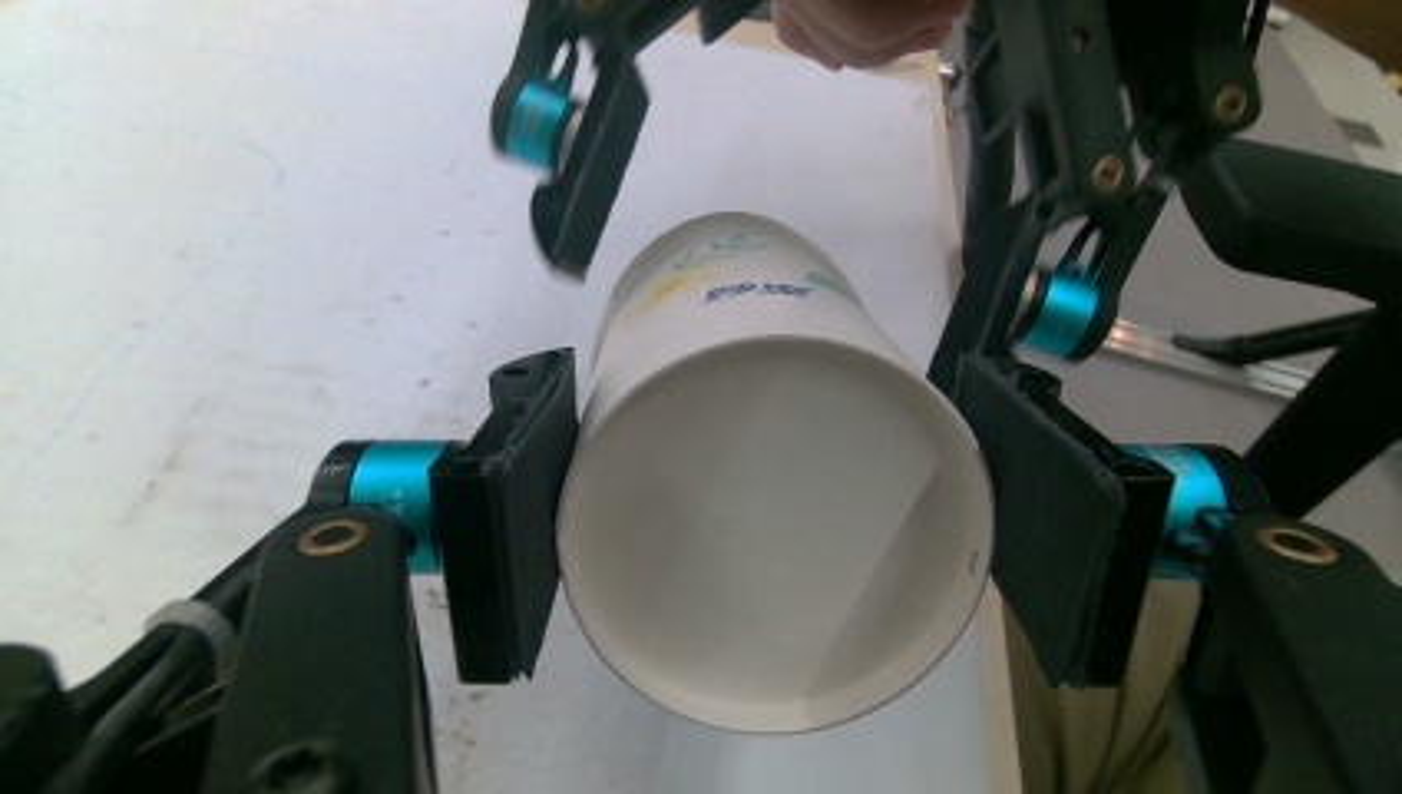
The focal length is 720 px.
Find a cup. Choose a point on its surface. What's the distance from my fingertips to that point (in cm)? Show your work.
Where the fingertips would meet: pixel (762, 444), depth ≈ 11.4 cm
Cup: pixel (775, 501), depth ≈ 8.4 cm
Ahead = object depth - fingertip depth = 8.4 - 11.4 = -3.0 cm
Right of the fingertips ≈ -0.1 cm
Down from the fingertips ≈ 0.5 cm
Distance = √(ahead² + right² + down²) = √((-3.0)² + (-0.1)² + 0.5²) = 3.0 cm
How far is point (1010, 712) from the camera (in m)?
0.21
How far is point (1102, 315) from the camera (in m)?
0.13
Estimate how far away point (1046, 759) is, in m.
0.30
